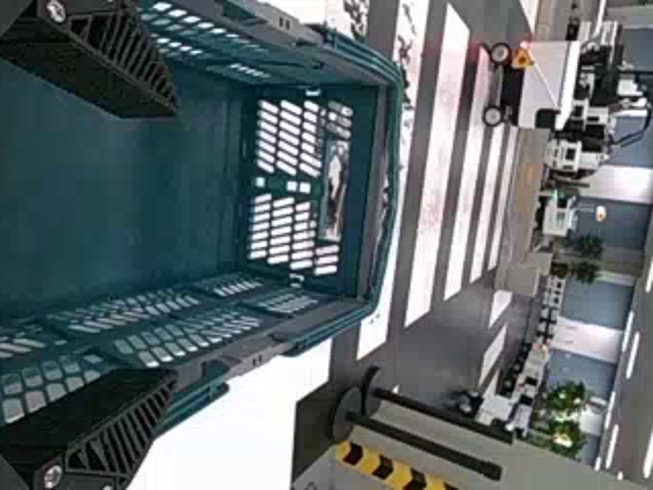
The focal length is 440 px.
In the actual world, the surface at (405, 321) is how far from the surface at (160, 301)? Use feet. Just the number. 9.8
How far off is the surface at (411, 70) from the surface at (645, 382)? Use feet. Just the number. 30.1
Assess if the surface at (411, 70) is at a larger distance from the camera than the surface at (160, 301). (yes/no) yes
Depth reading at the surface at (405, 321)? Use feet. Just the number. 10.5
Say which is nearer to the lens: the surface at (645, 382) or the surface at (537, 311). surface at (645, 382)
